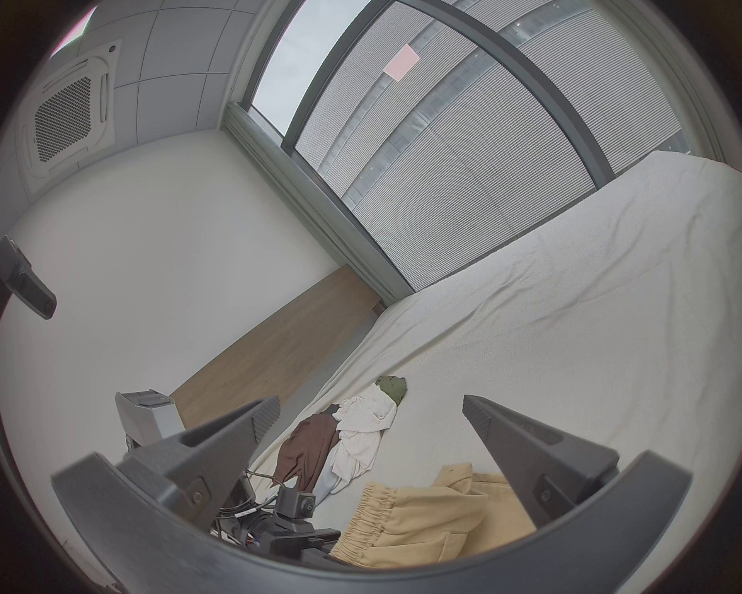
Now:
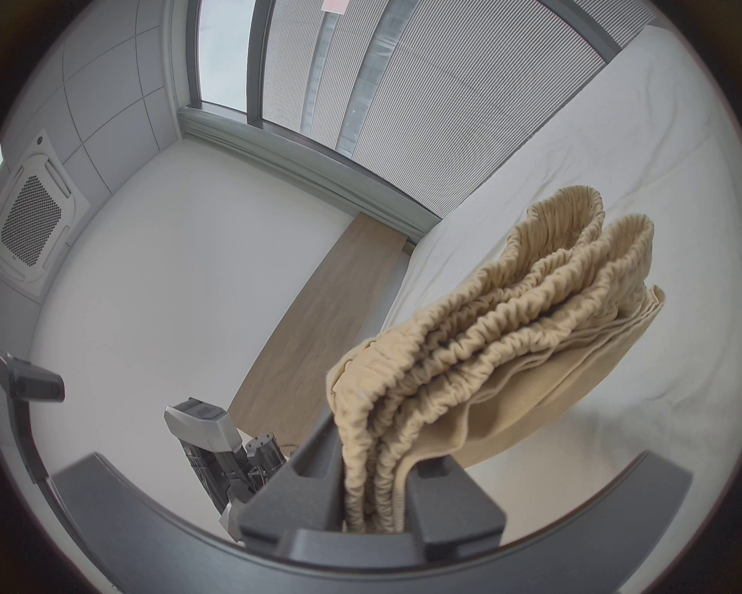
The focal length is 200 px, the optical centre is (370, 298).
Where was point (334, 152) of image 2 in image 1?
[339, 200]
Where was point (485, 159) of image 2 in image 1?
[465, 251]
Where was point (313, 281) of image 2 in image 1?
[284, 310]
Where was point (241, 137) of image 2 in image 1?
[269, 155]
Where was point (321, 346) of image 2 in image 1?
[272, 373]
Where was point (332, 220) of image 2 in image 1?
[319, 262]
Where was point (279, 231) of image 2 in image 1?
[269, 253]
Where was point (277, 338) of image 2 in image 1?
[233, 352]
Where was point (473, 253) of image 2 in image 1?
[431, 328]
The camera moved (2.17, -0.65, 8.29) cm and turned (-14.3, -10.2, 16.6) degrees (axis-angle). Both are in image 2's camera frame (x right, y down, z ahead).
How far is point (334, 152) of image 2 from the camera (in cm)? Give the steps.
In image 1: (339, 200)
Lens distortion: too large to triangulate
Estimated depth ≈ 117.3 cm
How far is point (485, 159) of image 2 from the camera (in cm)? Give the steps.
In image 1: (465, 251)
Lens distortion: too large to triangulate
Estimated depth ≈ 83.1 cm
